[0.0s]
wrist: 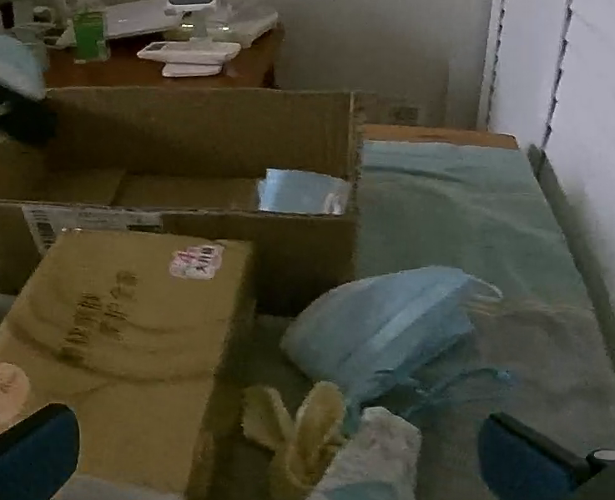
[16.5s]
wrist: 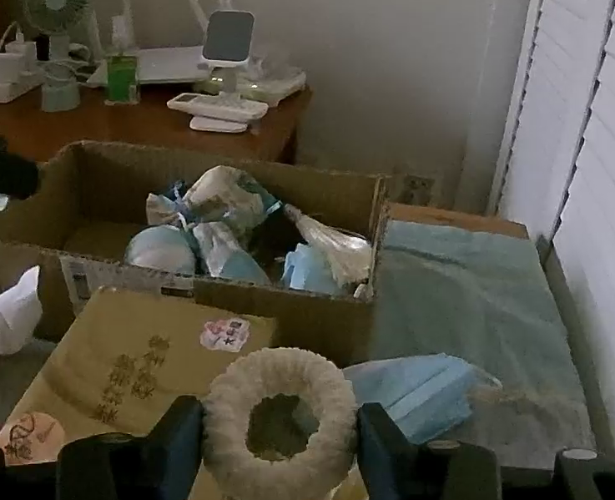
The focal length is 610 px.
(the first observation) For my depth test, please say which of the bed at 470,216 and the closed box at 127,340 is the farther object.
the bed
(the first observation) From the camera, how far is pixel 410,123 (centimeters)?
roughly 105.7 cm
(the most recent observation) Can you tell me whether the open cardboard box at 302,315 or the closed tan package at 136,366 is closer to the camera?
the closed tan package
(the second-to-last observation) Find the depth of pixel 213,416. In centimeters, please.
roughly 20.9 cm
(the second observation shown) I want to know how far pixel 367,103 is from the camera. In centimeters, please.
roughly 102.0 cm
